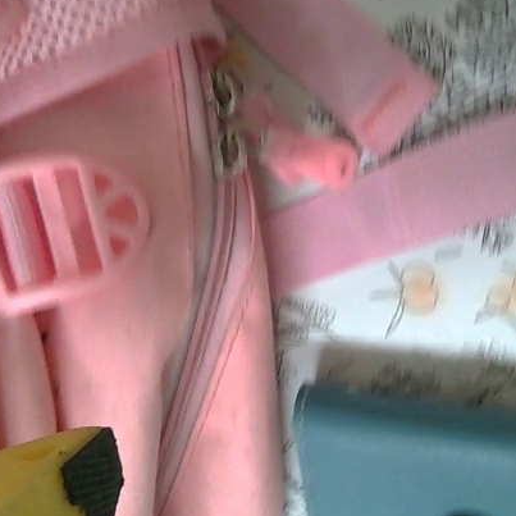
Tell me the sideways offset of the bag located at (91,290) relative to the end effector. Measure in inches. Round it. Tell me briefly. -> Just about 2 inches to the left.
